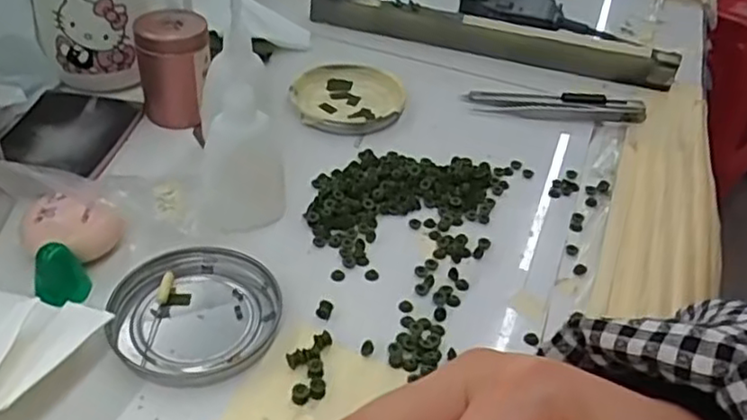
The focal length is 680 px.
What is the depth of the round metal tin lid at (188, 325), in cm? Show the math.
Edge pixels: (106, 310), (281, 310)
Physical span across the view ≈ 8.4 cm
Span in pixels = 281 - 106 = 175 px
Depth = focal length × physical span / span in pixels = 680 × 8.4 / 175 = 32.6 cm
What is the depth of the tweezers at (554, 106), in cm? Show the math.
Edge pixels: (463, 99), (646, 111)
Physical span across the view ≈ 13.4 cm
Span in pixels = √((646 - 463)² + (111 - 99)²) = 183 px
Depth = focal length × physical span / span in pixels = 680 × 13.4 / 183 = 49.8 cm
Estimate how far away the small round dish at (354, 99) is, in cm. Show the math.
Edge pixels: (289, 95), (405, 103)
Physical span across the view ≈ 8.2 cm
Span in pixels = √((405 - 289)² + (103 - 95)²) = 116 px
Depth = focal length × physical span / span in pixels = 680 × 8.2 / 116 = 48.1 cm
